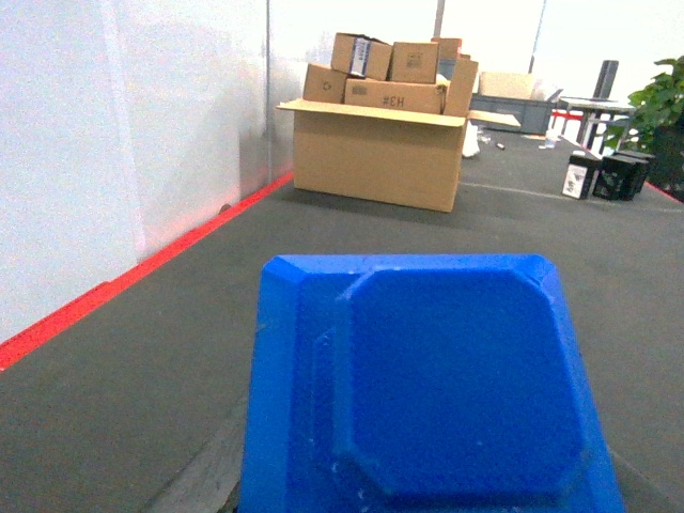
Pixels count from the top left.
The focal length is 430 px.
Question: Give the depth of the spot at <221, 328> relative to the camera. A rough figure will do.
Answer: 62 cm.

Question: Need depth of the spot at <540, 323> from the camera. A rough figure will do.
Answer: 6 cm.

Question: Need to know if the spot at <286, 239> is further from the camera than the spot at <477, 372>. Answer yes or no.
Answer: Yes.

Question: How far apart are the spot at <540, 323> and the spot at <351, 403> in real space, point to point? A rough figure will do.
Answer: 3 cm.

